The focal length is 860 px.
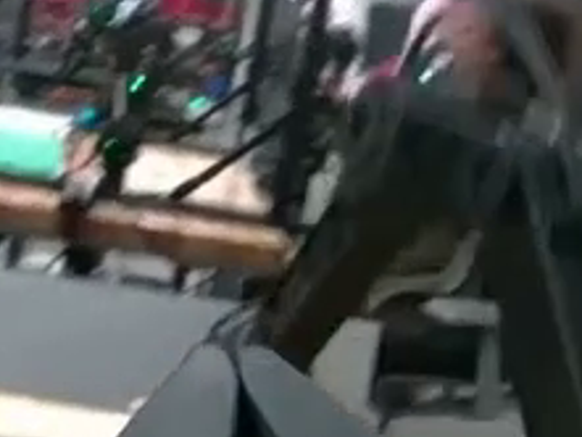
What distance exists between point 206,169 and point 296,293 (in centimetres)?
155.9

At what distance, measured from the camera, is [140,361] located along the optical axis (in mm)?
1549

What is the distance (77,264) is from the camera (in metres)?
1.69

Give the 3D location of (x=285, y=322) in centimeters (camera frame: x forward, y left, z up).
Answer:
(54.4, 0.6, -6.6)

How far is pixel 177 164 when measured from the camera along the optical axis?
2.08 metres

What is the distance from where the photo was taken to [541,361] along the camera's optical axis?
0.35m

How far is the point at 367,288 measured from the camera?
0.51 m

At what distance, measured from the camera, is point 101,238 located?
5.281ft

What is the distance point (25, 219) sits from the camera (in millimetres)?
1582

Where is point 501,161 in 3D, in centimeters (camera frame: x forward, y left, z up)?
(38.0, -8.7, 2.4)

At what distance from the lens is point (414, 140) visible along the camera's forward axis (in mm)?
416

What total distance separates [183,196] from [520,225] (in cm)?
149.5

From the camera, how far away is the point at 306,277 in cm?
52.7

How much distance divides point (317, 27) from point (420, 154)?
1.33m

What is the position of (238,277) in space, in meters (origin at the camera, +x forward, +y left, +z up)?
(1.672, 0.109, -0.116)
